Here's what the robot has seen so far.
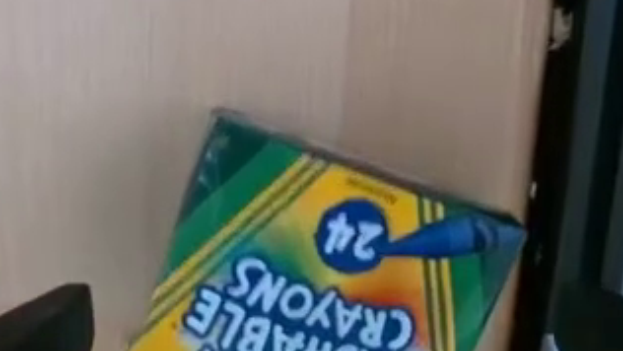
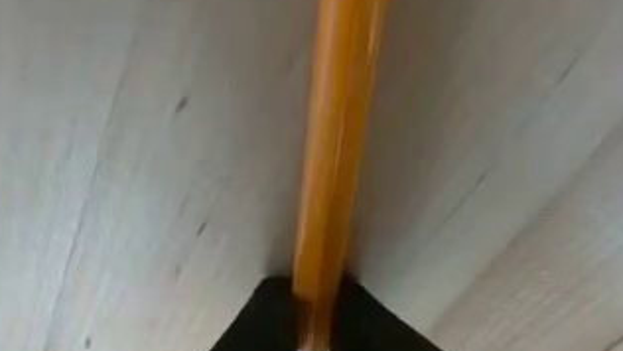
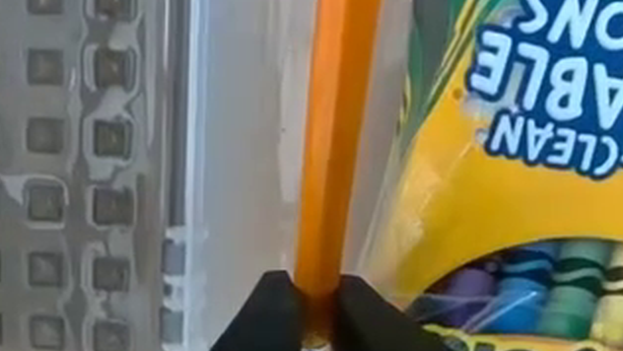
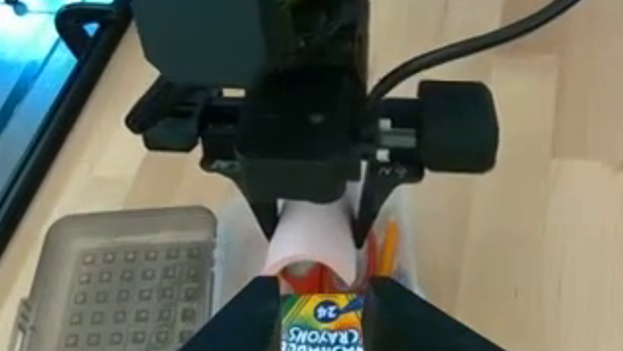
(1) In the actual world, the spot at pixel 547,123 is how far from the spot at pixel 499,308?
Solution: About 15.0 cm
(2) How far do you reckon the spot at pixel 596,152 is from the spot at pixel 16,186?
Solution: About 47.0 cm
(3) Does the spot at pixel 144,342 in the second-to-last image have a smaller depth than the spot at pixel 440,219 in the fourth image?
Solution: Yes
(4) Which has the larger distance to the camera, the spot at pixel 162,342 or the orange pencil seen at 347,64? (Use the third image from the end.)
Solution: The spot at pixel 162,342
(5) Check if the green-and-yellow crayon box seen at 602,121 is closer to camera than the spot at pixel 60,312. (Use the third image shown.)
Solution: Yes
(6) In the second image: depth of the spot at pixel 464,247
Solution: About 9.9 cm
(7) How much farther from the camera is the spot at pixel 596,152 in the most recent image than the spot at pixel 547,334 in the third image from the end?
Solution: 33.4 cm
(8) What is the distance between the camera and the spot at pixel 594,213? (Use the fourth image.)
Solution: About 42.0 cm
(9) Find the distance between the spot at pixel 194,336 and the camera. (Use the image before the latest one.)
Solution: About 15.8 cm
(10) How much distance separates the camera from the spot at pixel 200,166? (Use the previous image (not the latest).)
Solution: About 15.5 cm
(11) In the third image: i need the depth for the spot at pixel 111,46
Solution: About 15.5 cm
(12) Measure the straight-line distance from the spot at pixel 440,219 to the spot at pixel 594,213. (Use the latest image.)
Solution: About 9.5 cm
